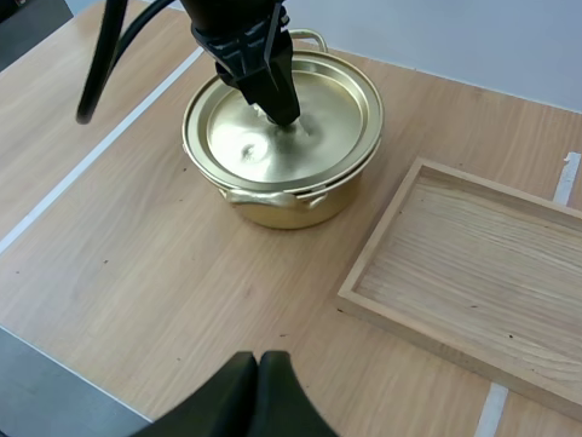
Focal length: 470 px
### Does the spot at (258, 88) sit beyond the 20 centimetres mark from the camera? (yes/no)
Yes.

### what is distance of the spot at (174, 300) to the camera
I'd say 39.3 centimetres.

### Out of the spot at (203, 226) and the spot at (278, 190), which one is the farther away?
That's the spot at (203, 226).

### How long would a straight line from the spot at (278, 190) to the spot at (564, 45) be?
31.0 centimetres or so.

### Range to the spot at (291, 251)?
41.0 centimetres.

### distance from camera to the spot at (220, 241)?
Somewhere near 42.5 centimetres.

